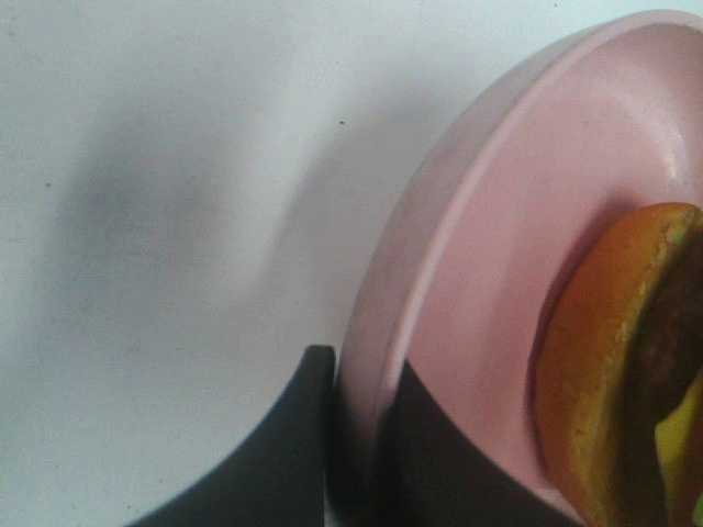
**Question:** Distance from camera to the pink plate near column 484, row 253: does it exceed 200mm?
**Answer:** No.

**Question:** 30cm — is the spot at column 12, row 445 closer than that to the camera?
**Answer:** Yes.

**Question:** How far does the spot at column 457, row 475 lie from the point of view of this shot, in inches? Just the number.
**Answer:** 2.8

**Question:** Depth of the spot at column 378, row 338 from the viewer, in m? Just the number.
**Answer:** 0.090

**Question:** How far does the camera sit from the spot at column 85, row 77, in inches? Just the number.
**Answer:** 5.7

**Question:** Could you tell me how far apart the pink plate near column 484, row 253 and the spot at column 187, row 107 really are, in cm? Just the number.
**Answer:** 9.5

